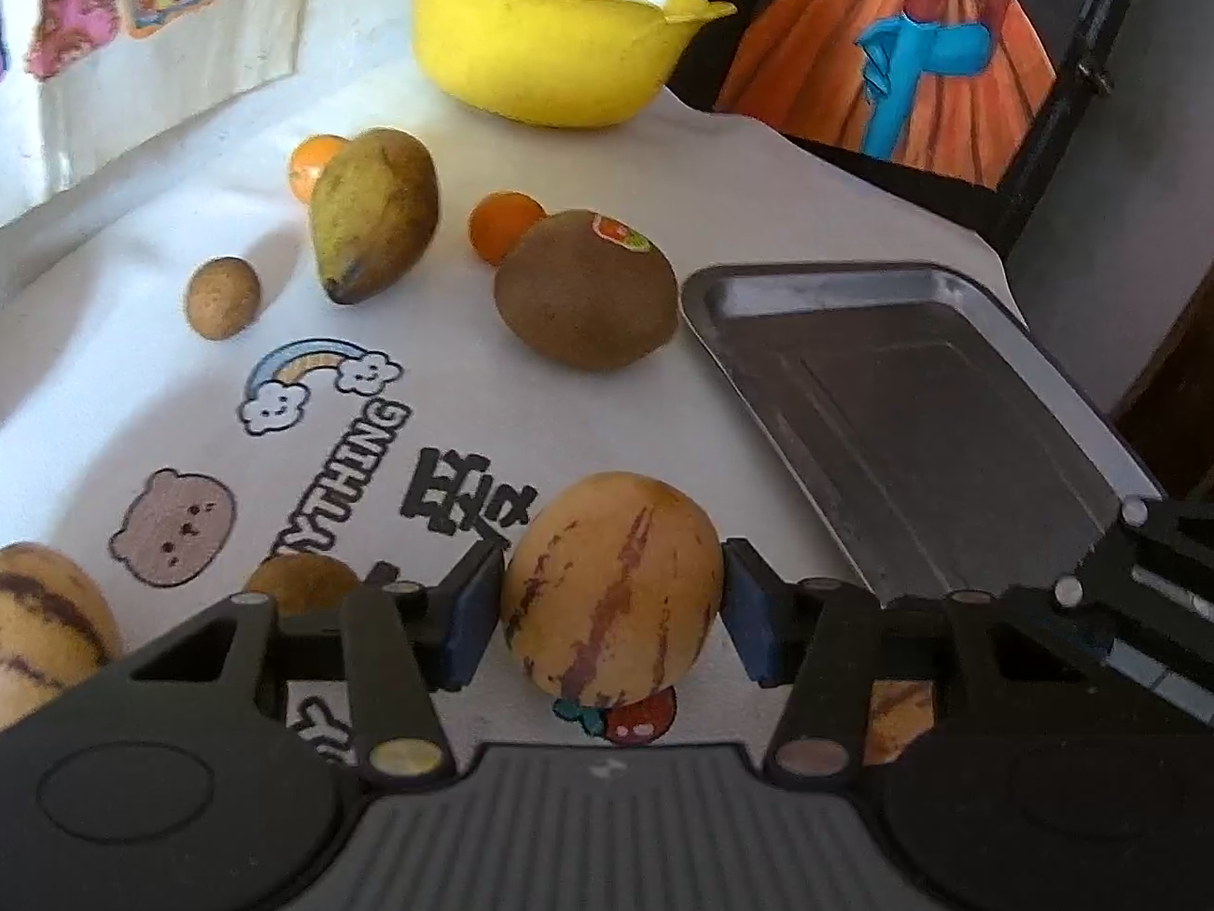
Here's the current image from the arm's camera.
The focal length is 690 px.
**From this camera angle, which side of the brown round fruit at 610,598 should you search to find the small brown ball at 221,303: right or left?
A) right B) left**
B

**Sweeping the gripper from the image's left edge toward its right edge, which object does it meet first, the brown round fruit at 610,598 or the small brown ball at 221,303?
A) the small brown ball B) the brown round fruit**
A

